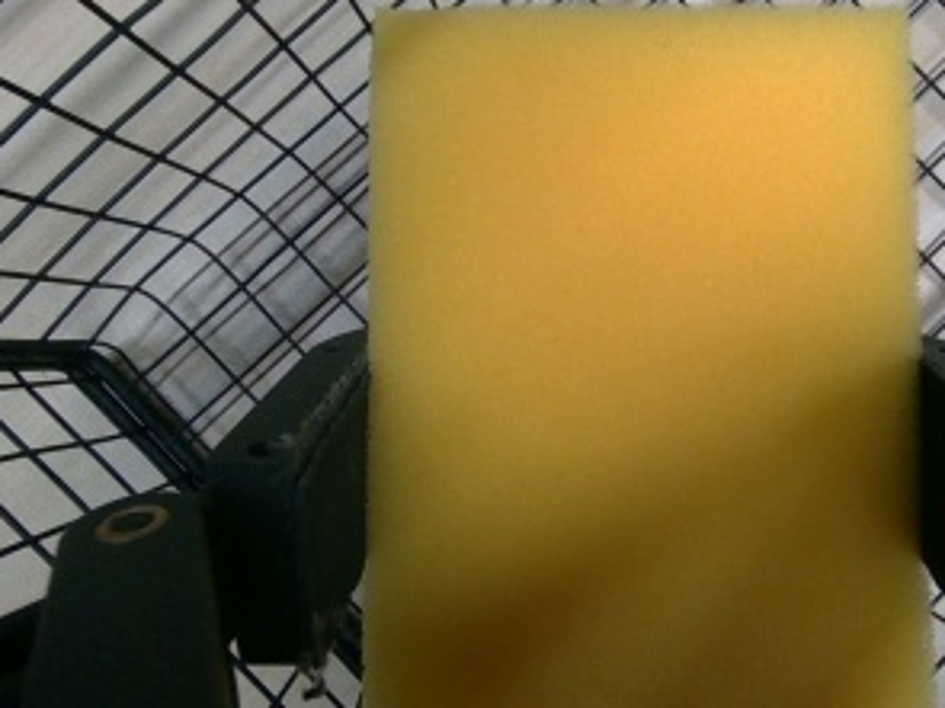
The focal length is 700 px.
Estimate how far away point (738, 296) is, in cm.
8.2
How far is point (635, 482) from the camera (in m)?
0.08
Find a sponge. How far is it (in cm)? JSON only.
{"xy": [645, 261], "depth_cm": 8.2}
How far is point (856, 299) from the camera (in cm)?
8.3
